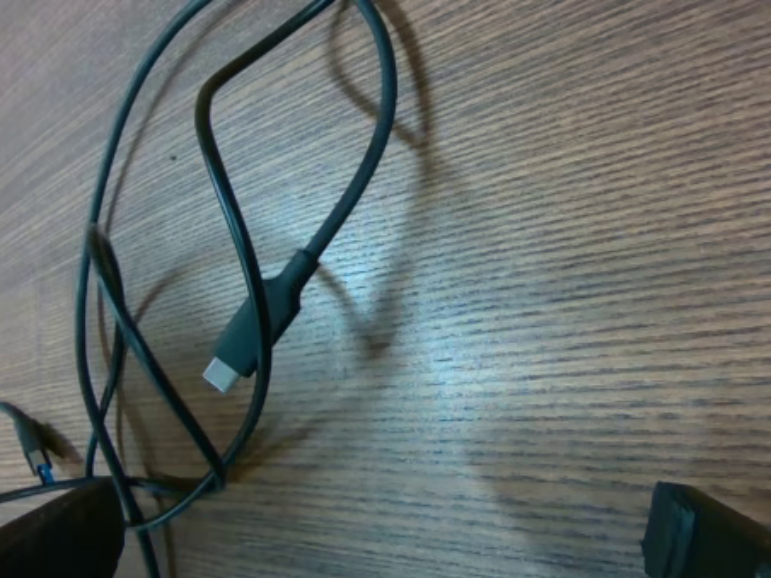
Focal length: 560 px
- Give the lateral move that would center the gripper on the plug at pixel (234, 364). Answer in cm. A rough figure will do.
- 4 cm left
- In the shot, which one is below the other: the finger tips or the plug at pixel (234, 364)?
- the finger tips
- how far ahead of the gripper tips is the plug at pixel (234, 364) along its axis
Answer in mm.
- 55 mm
